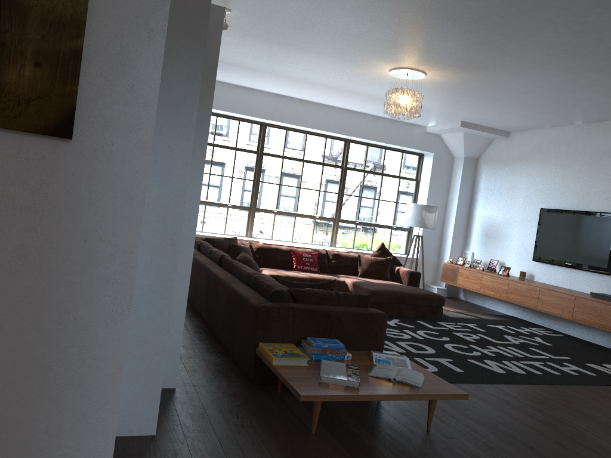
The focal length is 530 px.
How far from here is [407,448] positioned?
2.95 metres

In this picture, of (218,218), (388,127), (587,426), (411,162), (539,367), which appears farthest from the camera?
(411,162)

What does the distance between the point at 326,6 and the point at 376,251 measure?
14.4 ft

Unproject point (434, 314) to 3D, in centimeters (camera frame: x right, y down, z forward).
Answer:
(173, 114, 707)

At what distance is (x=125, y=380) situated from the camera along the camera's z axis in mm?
2618

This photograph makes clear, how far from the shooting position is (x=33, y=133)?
124 centimetres

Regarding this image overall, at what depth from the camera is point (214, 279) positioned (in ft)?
15.7

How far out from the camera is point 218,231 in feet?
28.5

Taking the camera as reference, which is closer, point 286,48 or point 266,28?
point 266,28

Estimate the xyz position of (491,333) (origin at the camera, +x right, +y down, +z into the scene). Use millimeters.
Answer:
(2350, 1316, 6689)

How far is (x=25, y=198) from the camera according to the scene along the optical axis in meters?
1.25

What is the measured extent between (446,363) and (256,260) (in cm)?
336

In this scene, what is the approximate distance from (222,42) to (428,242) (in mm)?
5450

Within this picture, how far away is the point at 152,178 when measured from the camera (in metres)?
2.58

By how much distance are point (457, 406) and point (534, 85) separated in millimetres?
3985

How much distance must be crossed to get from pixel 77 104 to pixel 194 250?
5306 millimetres

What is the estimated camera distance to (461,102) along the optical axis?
734 cm

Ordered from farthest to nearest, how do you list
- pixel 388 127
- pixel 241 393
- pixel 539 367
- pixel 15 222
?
1. pixel 388 127
2. pixel 539 367
3. pixel 241 393
4. pixel 15 222

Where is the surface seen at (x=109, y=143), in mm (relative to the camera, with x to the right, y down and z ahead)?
(-484, -212, 1307)

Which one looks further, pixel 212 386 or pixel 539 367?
pixel 539 367

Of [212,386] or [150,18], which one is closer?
[150,18]

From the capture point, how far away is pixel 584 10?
155 inches

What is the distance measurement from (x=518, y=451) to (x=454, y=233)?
6711mm
